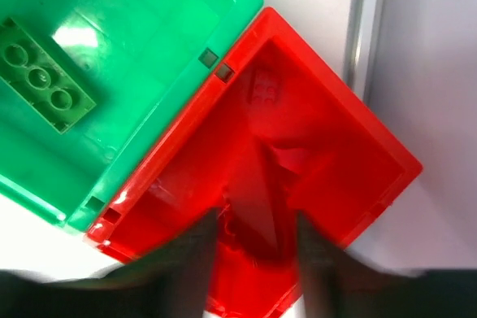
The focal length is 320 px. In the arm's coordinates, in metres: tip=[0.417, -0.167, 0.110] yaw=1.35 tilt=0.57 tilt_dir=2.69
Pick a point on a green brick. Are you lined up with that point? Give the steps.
Green brick: pixel (45, 75)
Spot straight below the gripper: (243, 165)
Offset right in the image ≈ -0.121 m
Offset up in the image ≈ 0.062 m
Image right, in the arm's axes = (cos(yaw), sin(yaw)) = (cos(1.35), sin(1.35)) = (0.219, 0.976)
Image up, in the arm's axes = (-sin(yaw), cos(yaw)) = (-0.976, 0.219)
Move = offset right × image right + offset up × image up = -0.121 × (0.219, 0.976) + 0.062 × (-0.976, 0.219) = (-0.087, -0.105) m
New position = tip + move = (0.417, -0.167) + (-0.087, -0.105) = (0.330, -0.272) m
Distance to move = √((-0.087)² + (-0.105)²) = 0.136 m
Lined up (within 0.02 m)? 0.136 ≥ 0.02, so no
